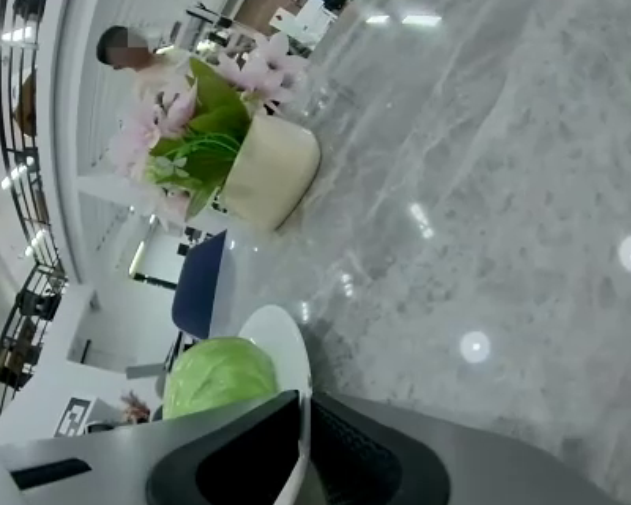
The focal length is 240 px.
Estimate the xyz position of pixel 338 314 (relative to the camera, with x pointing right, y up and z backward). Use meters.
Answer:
(0.014, -0.037, -0.139)

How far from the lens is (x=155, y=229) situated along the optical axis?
208.54 inches

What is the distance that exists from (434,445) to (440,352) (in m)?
0.034

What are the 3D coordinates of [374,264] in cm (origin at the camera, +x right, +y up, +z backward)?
(3.2, -0.6, -12.8)

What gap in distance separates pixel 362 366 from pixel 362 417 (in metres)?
0.035

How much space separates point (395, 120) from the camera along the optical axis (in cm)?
15.2

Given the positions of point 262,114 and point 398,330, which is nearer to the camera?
point 398,330

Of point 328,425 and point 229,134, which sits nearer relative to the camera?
point 328,425

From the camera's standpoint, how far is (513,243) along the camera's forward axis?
7.1cm

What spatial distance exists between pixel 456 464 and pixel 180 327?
2.129ft

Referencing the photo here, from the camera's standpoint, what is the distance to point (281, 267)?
23.3 centimetres

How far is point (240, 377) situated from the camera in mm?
116

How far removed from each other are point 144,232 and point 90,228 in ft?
6.715

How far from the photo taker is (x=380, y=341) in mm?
106

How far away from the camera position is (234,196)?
0.239 metres

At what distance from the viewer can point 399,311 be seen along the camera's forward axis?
103 mm

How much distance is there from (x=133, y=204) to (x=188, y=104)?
306.1cm

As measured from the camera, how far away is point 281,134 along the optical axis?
8.67 inches

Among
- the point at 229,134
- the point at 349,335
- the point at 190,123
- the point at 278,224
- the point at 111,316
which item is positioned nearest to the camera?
the point at 349,335

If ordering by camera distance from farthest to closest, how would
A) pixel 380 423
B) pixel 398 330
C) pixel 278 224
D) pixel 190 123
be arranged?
pixel 278 224
pixel 190 123
pixel 398 330
pixel 380 423

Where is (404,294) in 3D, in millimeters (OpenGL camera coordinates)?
(41, -19, -104)

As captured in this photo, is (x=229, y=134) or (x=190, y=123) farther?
(x=229, y=134)

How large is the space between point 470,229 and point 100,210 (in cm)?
473.8
